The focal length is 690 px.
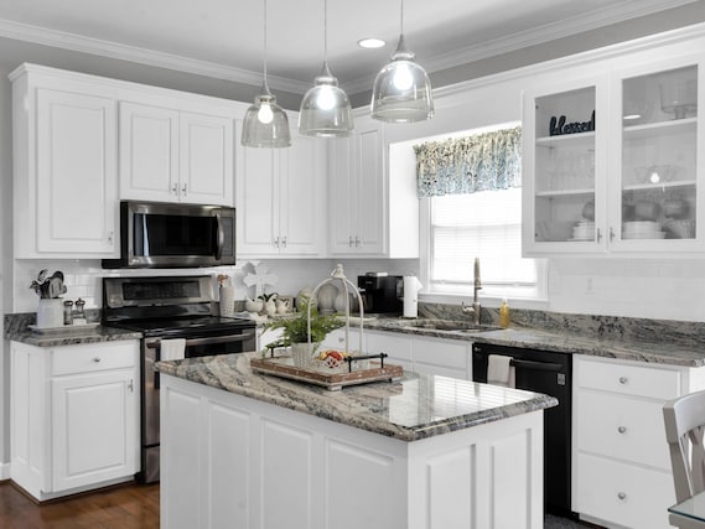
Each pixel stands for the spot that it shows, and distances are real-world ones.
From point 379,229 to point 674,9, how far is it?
2.34m

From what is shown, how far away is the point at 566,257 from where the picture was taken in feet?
12.6

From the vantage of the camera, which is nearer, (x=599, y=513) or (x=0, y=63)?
(x=599, y=513)

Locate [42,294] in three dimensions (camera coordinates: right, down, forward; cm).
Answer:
(-185, 18, 417)

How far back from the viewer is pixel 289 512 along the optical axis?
7.85ft

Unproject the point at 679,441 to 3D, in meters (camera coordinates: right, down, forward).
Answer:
(0.87, 0.47, 1.83)

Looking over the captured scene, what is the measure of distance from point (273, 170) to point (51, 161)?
1.59 m

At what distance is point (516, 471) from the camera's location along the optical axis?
2290 millimetres

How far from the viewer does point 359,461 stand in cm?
211

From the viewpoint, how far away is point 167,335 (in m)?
4.22

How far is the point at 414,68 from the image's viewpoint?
2371mm

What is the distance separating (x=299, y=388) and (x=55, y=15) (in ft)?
9.59

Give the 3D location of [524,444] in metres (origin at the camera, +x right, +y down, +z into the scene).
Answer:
(0.58, 0.61, 2.32)

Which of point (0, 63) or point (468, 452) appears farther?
point (0, 63)

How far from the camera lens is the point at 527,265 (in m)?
4.54

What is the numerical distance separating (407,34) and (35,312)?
9.50 ft

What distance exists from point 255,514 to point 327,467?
0.49 meters

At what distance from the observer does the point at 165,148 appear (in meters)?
4.53

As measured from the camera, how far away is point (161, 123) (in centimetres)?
452

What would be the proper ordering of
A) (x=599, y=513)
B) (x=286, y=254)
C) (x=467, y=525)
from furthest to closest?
(x=286, y=254)
(x=599, y=513)
(x=467, y=525)

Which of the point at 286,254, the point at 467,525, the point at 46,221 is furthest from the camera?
the point at 286,254

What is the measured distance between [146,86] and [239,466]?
2.75 m

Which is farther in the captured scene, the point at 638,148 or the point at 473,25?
the point at 473,25
